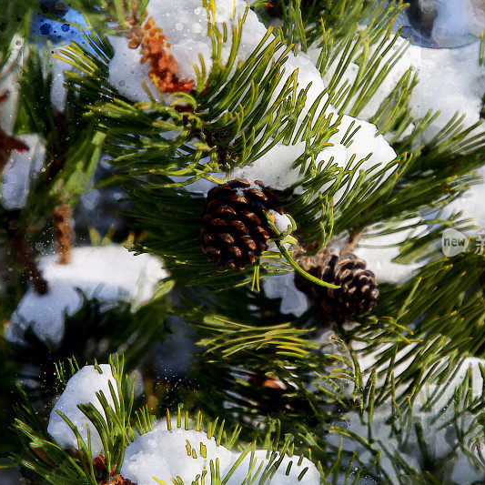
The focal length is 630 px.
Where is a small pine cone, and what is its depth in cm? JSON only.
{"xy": [237, 223], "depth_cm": 24.8}
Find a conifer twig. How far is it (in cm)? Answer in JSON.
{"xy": [25, 257], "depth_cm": 36.9}
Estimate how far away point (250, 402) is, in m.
0.33
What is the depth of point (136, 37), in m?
0.22
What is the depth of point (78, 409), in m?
0.27
